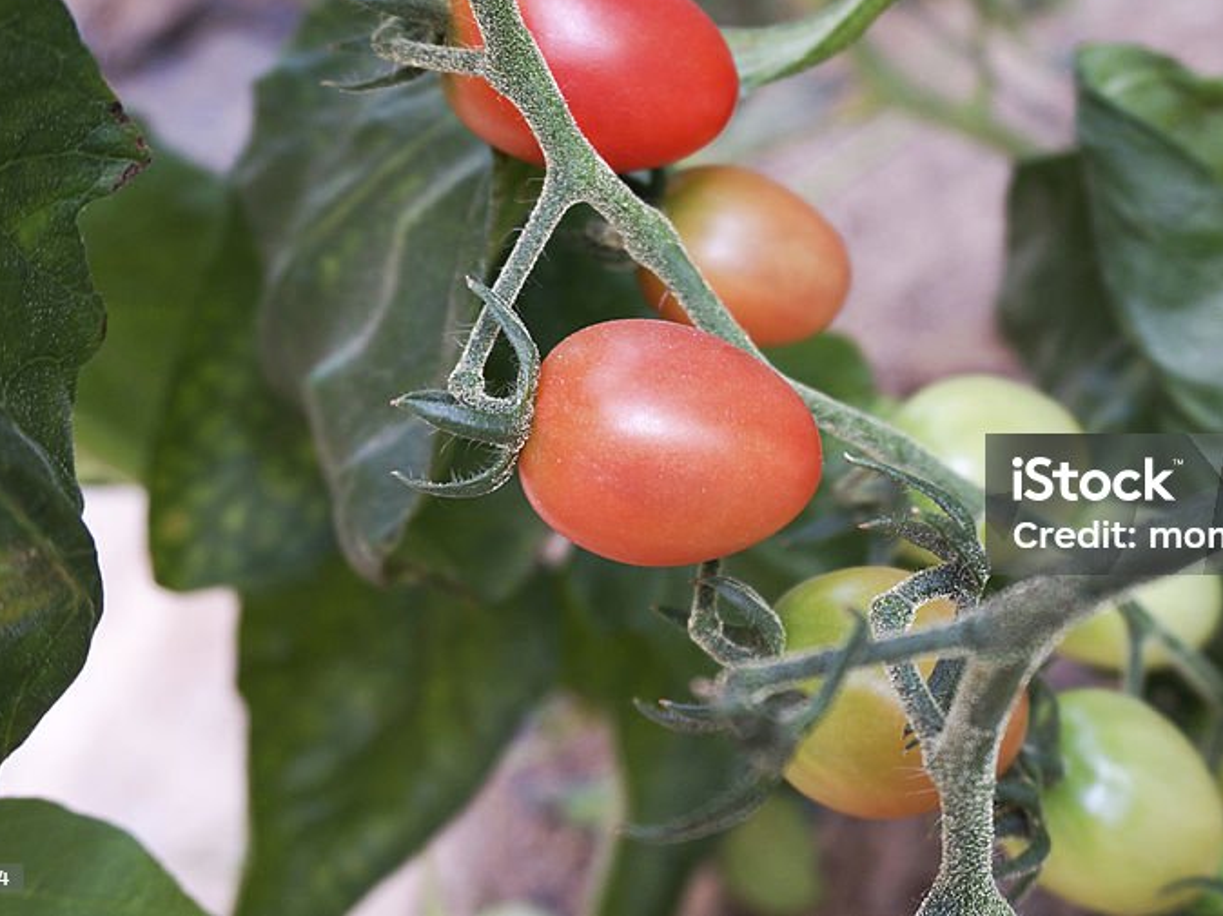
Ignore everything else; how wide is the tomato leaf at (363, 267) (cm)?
3.4 centimetres

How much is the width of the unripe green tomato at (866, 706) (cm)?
2.9 centimetres

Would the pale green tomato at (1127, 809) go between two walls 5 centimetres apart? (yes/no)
yes

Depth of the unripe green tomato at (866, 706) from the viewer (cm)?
25.5 centimetres

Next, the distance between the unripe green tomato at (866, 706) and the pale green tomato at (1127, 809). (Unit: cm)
6.0 centimetres

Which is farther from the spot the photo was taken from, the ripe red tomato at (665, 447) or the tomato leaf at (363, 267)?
the tomato leaf

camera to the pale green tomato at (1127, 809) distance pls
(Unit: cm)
29.7 centimetres

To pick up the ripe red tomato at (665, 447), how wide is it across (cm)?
2.6 centimetres

